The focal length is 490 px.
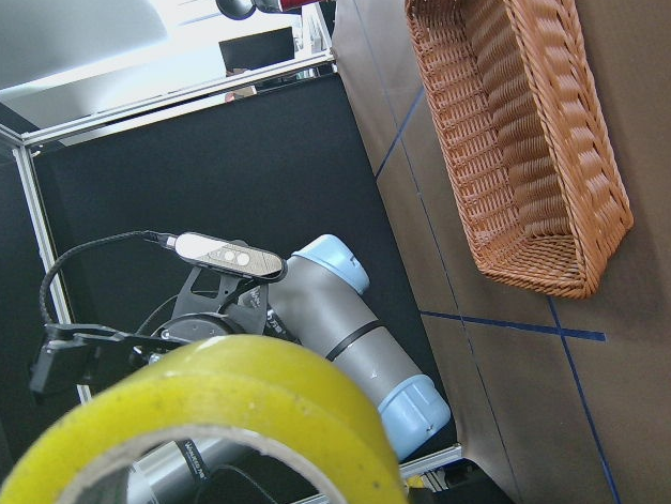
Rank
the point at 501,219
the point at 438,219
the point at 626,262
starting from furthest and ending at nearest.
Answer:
the point at 438,219
the point at 501,219
the point at 626,262

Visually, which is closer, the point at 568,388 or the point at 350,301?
the point at 350,301

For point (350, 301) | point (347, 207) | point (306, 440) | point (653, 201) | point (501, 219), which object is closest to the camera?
point (306, 440)

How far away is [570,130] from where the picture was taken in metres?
0.38

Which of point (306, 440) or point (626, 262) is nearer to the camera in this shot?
point (306, 440)

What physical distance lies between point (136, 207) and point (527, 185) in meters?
1.15

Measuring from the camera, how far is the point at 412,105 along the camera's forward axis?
0.88 meters

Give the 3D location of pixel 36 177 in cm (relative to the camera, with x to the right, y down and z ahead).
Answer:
(-82.9, -20.8, 137.8)

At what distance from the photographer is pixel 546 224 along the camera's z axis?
0.52 meters

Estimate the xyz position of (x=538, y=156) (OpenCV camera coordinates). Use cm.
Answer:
(20.8, -9.8, 50.5)

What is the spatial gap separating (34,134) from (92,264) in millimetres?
393

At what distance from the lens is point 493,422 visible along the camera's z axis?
3.262 ft

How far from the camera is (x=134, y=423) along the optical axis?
3.98 inches

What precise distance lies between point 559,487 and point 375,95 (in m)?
0.84

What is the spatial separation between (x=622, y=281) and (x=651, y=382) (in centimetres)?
9.6

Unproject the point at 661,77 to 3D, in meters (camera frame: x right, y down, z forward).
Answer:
(0.221, -0.118, 0.332)

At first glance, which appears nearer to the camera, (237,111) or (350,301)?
(350,301)

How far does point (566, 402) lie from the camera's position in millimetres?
638

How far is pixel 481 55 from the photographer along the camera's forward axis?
551 mm

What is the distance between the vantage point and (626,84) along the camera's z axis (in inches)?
14.35

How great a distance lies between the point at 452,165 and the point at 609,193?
22.7cm

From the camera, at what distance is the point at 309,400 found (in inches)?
4.10

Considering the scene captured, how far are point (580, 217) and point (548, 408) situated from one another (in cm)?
43.5
